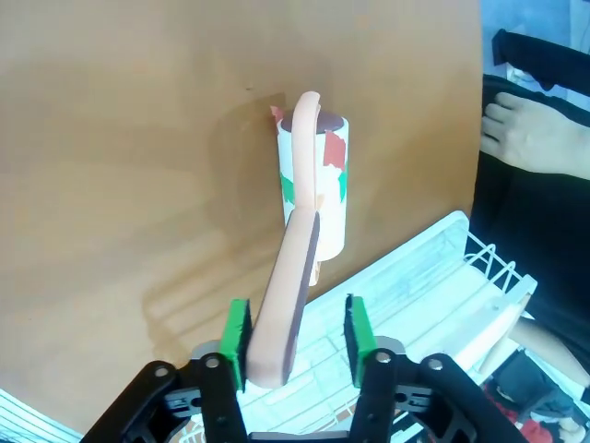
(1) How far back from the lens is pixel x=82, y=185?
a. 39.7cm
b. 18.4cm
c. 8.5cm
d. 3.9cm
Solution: b
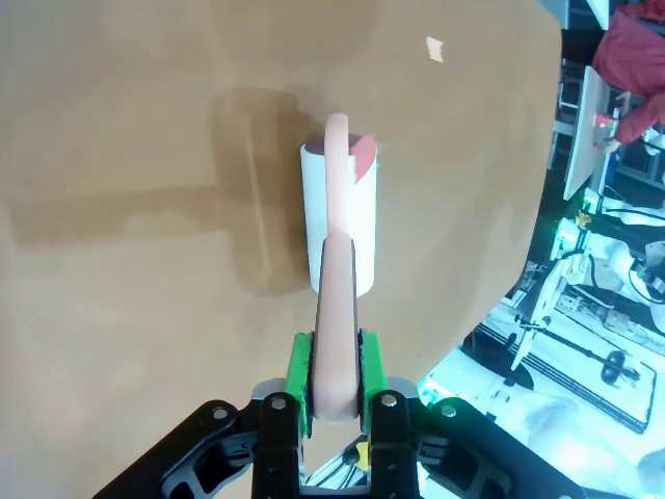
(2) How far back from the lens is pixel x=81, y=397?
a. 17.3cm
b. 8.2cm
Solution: a
